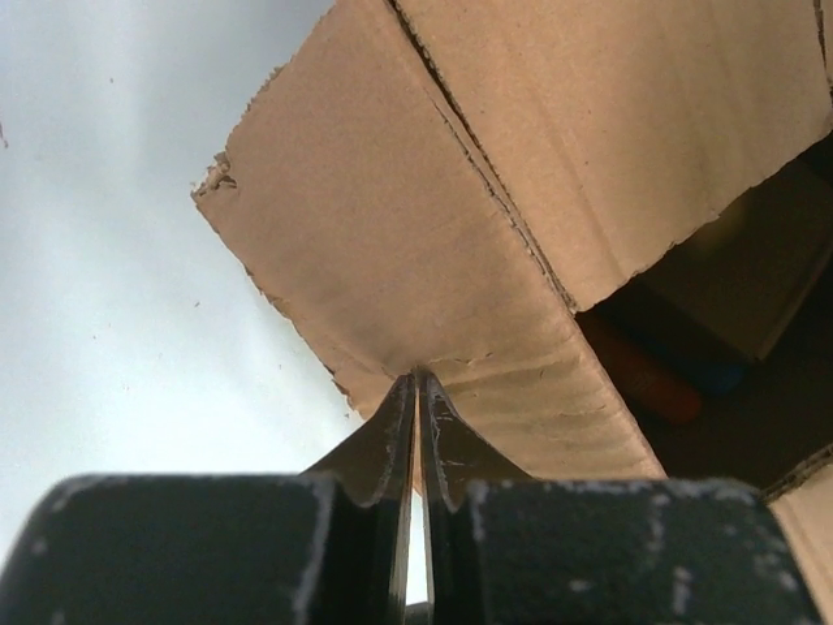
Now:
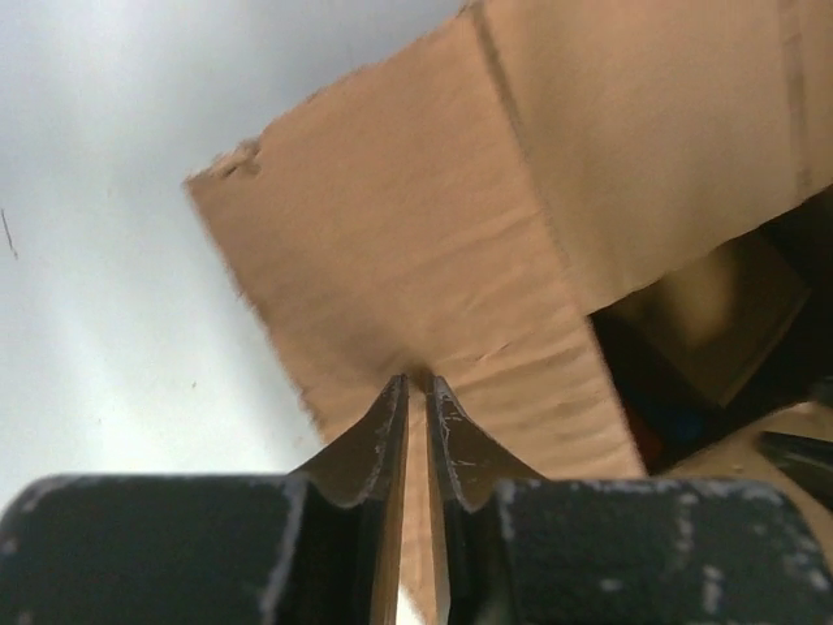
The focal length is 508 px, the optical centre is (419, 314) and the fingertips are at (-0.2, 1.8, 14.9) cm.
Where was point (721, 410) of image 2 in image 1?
[760, 363]
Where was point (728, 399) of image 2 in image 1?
[766, 351]
